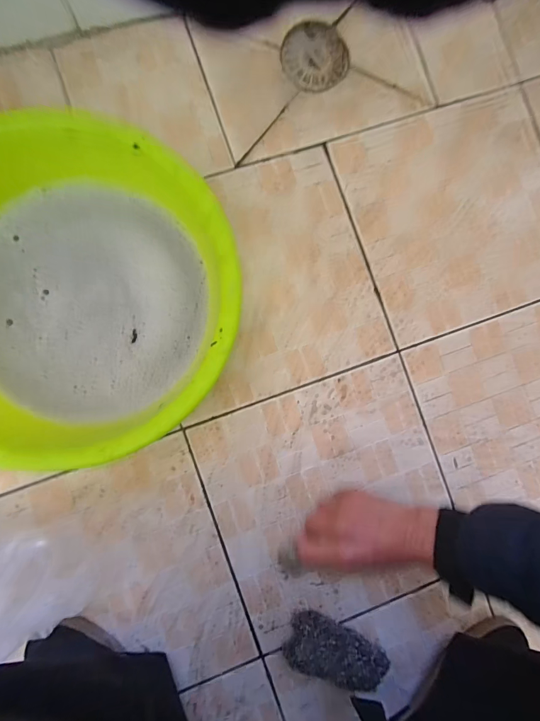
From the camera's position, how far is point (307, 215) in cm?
47.7

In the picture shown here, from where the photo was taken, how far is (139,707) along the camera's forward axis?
1.068 feet

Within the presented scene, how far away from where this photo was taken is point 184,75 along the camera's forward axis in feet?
1.543

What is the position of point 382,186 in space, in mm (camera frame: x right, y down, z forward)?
(157, -241, 488)

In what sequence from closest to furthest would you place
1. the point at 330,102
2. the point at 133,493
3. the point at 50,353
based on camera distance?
the point at 50,353
the point at 133,493
the point at 330,102

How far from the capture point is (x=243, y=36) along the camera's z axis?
0.489 metres

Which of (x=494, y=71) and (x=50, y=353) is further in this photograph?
(x=494, y=71)

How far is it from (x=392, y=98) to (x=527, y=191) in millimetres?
236

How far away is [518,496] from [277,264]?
1.515 ft

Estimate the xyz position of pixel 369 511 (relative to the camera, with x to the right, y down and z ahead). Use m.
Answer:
(0.110, 0.168, 0.390)

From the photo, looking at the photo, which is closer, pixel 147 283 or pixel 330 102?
pixel 147 283

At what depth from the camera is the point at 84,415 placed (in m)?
0.399

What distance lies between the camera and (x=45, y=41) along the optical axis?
45.6cm

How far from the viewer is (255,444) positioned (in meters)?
0.457

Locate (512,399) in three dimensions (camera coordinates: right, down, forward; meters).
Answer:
(0.342, 0.056, 0.495)

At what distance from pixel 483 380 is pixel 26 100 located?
2.352ft

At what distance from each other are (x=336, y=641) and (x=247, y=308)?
0.416m

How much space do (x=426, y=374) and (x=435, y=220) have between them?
0.712ft

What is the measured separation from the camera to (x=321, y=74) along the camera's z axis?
501 mm

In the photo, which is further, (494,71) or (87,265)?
(494,71)

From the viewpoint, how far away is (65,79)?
1.510ft

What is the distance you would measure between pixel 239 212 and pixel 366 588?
524 mm

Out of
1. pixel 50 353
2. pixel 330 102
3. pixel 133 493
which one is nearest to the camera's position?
pixel 50 353
